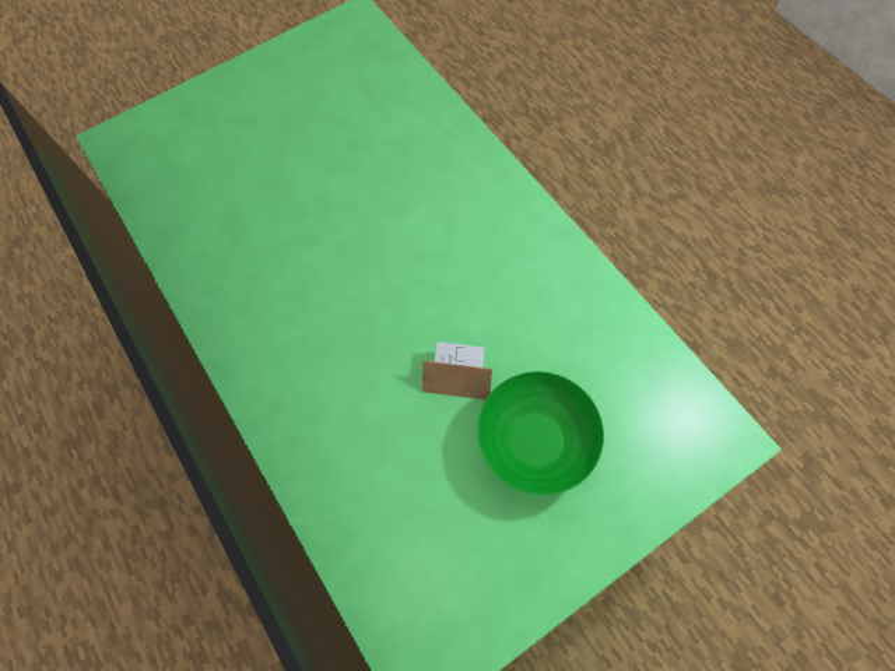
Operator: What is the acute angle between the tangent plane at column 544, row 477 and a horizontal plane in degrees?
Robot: 38 degrees
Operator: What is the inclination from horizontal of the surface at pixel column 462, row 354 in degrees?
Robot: 0 degrees
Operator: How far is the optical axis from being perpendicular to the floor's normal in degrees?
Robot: 67 degrees
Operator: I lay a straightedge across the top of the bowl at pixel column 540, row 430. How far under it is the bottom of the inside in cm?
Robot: 7.0 centimetres
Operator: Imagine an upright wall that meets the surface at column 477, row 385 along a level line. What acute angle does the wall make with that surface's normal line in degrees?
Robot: 54 degrees
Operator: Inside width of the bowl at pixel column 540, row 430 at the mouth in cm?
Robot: 22.1 centimetres
